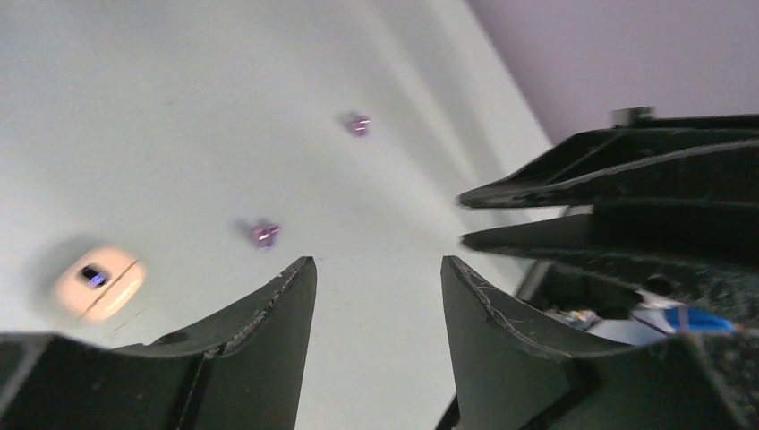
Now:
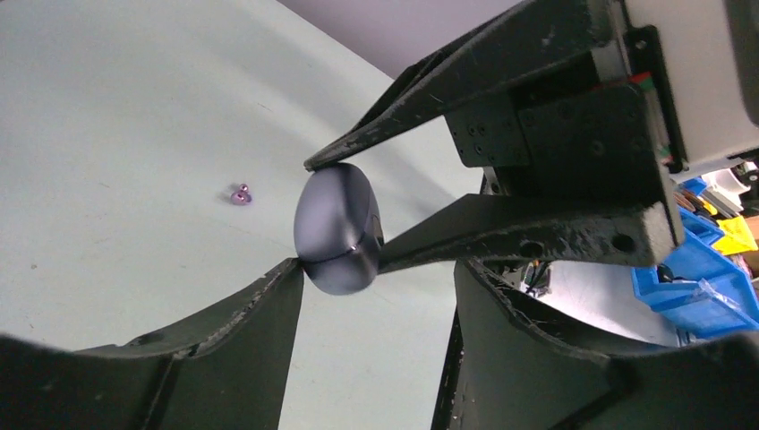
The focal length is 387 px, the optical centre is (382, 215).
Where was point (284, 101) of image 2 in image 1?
[419, 60]
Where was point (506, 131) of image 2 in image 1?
moved
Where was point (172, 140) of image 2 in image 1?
[317, 47]
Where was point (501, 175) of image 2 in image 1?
moved
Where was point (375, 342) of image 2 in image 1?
[421, 316]
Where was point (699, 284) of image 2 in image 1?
hidden
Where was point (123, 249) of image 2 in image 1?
[245, 124]
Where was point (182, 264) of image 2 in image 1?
[287, 162]
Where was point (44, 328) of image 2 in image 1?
[159, 160]
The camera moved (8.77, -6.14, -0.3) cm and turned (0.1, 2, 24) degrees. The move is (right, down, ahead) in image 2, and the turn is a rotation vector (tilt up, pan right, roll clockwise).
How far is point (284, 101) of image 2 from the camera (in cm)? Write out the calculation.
Same point in image 1: (419, 60)
Lens distortion: small
With the camera's turn undone = (419, 60) rotated by (-0.1, -2, -24) degrees = (340, 62)
Parallax in x = 340 - 284 = 56 px
Pixels from centre = 340 - 382 = -42 px
Depth = (focal length * move right - pixels from centre * move ahead) / parallax = (387 * 8.77 - (-42) * (-0.3)) / 56 = (3393.99 - 12.6) / 56 = 3381.39 / 56 = 60.4 cm
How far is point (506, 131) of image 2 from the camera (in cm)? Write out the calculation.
Same point in image 1: it moved, so can't triangulate
Depth by eye ~ 17.0 cm
